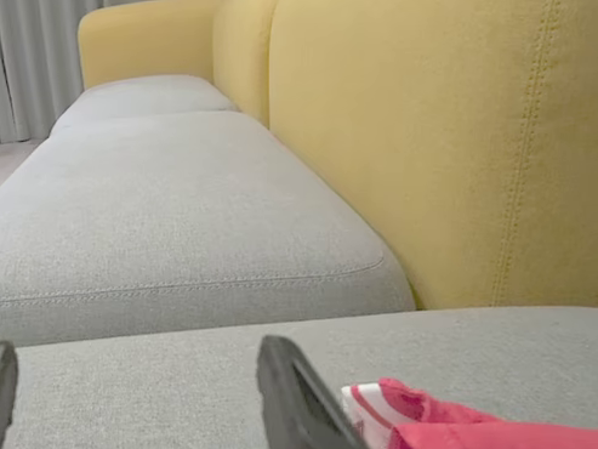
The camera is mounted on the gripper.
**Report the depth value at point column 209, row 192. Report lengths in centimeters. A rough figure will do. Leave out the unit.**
79

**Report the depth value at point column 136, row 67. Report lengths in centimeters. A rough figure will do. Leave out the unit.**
276

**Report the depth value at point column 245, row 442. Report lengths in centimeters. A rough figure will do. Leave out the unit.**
29

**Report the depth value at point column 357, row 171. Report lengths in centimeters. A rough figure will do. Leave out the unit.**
89

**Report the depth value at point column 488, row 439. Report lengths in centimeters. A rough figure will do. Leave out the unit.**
22

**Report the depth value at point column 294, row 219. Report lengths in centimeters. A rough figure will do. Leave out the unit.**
72

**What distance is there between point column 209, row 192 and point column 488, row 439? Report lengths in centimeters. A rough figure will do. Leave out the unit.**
61

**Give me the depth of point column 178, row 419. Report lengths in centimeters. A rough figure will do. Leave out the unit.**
30

